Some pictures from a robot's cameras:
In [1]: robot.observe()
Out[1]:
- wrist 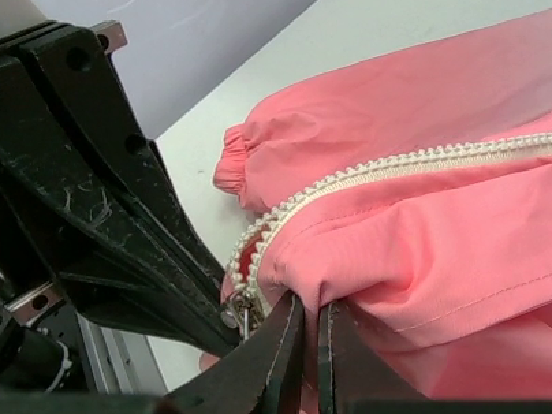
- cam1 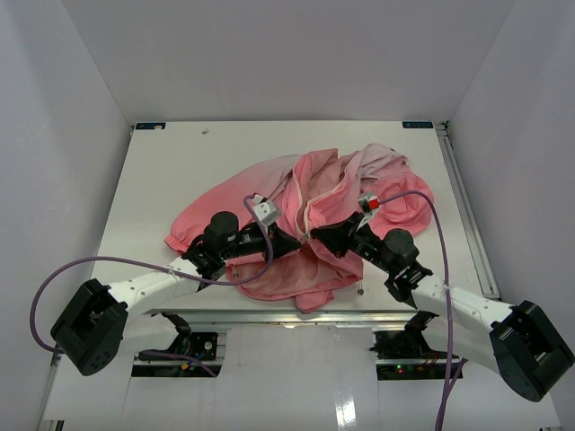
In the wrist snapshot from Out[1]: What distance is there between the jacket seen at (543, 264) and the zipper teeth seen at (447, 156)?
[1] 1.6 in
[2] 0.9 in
[1] 1.6 in

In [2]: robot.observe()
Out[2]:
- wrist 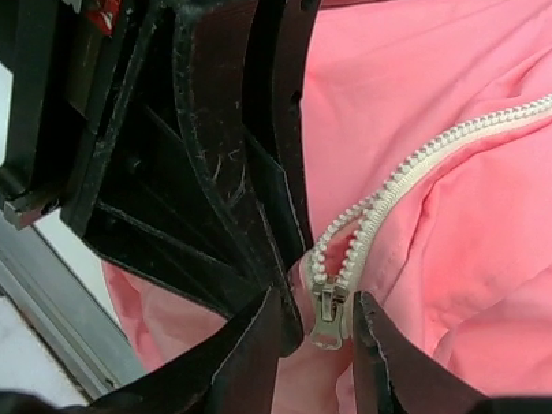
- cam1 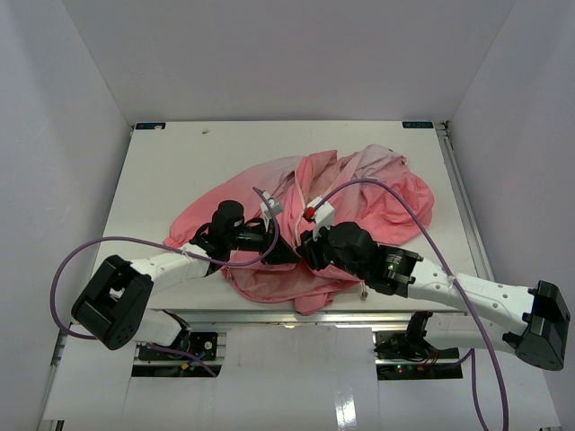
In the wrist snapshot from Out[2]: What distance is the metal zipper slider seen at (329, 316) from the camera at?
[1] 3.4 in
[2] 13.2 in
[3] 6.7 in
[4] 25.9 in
[3] 6.7 in

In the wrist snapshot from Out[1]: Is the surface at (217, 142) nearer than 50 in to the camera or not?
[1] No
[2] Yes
[2] Yes

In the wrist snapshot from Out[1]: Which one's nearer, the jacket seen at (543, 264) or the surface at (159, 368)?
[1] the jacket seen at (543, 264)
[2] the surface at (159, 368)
[1] the jacket seen at (543, 264)

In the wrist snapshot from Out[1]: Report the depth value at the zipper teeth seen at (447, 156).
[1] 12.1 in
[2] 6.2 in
[2] 6.2 in

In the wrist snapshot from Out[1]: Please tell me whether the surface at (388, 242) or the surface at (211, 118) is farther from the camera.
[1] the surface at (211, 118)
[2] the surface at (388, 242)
[1] the surface at (211, 118)

